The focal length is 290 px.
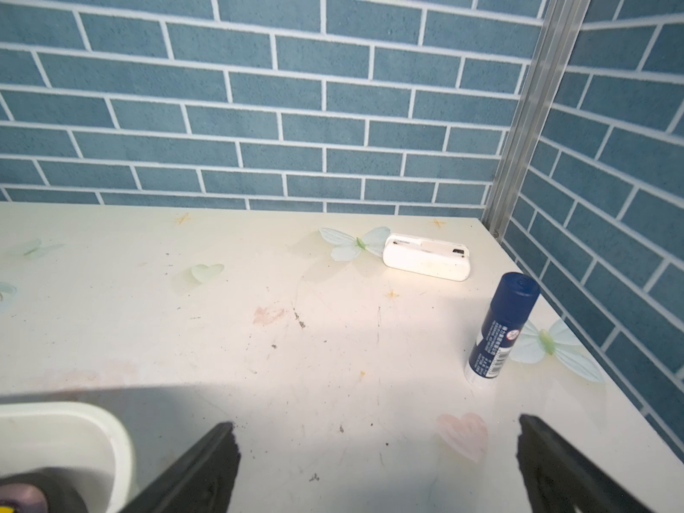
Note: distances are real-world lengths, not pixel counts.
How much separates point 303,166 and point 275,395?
32.9cm

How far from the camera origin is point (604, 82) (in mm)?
313

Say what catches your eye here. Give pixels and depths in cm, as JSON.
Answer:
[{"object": "small white case", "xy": [426, 262], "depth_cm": 33.3}, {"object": "glue stick", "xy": [498, 328], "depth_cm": 19.5}]

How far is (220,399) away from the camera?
0.708 feet

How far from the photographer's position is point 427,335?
0.27 meters

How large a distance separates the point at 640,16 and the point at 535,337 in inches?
13.02

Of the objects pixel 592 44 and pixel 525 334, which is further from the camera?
pixel 592 44

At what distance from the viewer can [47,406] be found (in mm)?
147

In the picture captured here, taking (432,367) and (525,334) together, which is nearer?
(432,367)

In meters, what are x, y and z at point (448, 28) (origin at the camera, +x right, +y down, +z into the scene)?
(0.139, -0.275, 0.368)

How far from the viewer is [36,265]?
1.085 feet

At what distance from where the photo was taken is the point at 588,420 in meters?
0.20

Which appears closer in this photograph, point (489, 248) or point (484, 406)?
point (484, 406)

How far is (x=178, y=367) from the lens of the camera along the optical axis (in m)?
0.24

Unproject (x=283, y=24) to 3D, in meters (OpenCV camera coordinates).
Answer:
(-0.070, -0.267, 0.370)

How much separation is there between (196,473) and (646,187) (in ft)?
1.33

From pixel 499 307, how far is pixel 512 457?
0.10 metres

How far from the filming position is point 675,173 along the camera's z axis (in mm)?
238
